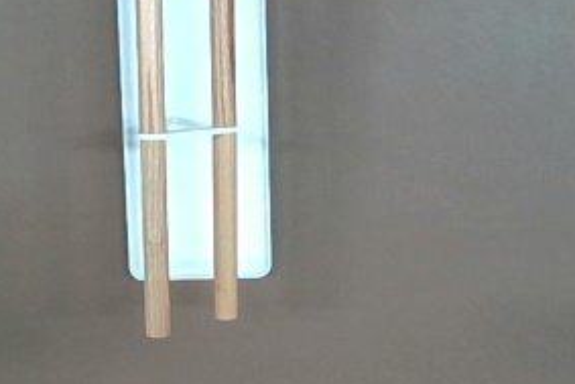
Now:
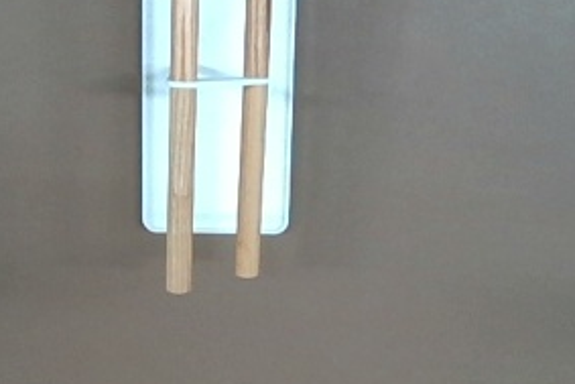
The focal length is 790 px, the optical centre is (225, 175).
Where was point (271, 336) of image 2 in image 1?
[260, 378]
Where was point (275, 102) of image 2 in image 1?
[248, 149]
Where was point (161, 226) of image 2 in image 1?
[142, 273]
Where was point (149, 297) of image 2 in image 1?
[135, 343]
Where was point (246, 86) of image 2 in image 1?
[216, 135]
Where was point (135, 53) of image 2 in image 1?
[115, 109]
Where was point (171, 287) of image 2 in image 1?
[150, 332]
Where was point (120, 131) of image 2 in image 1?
[105, 183]
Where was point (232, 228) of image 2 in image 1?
[210, 273]
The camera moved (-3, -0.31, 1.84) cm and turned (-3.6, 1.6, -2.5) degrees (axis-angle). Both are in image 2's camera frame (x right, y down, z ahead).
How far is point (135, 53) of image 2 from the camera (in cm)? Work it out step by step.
Same point in image 1: (115, 109)
Lens distortion: small
With the camera's turn undone = (115, 109) rotated by (3.6, -1.6, 2.5) degrees = (96, 53)
Shift in x = 96 - 135 = -39 px
Pixels from centre = 96 - 225 = -129 px
Depth = (focal length * move right - pixels from centre * move ahead) / shift = (790 * (-3) - (-129) * 1.84) / (-39) = (-2370 - (-237.36)) / (-39) = -2132.64 / (-39) = 54.7 cm
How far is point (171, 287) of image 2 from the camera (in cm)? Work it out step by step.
Same point in image 1: (150, 332)
Lens distortion: small
With the camera's turn undone = (150, 332) rotated by (3.6, -1.6, 2.5) degrees = (123, 278)
Shift in x = 123 - 171 = -48 px
Pixels from centre = 123 - 225 = -102 px
Depth = (focal length * move right - pixels from centre * move ahead) / shift = (790 * (-3) - (-102) * 1.84) / (-48) = (-2370 - (-187.68)) / (-48) = -2182.32 / (-48) = 45.5 cm
